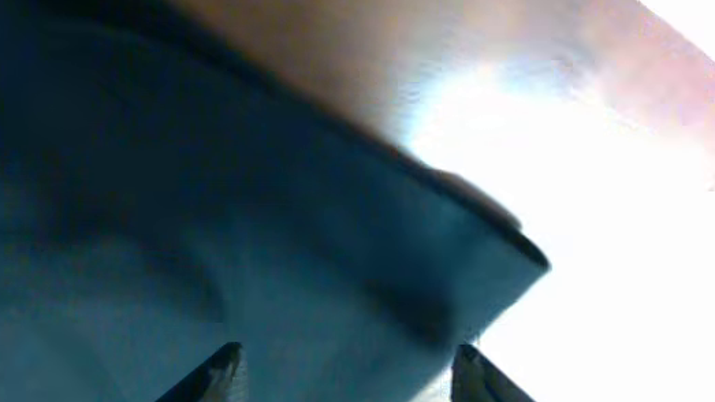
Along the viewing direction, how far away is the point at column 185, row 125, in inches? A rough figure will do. 3 inches
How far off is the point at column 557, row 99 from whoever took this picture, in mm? 91 millimeters
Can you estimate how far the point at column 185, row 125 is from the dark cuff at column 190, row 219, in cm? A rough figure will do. 2 centimeters
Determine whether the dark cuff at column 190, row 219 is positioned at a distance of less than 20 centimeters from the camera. Yes
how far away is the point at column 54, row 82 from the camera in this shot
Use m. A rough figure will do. 0.08 meters
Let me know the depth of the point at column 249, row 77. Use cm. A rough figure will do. 8 centimeters
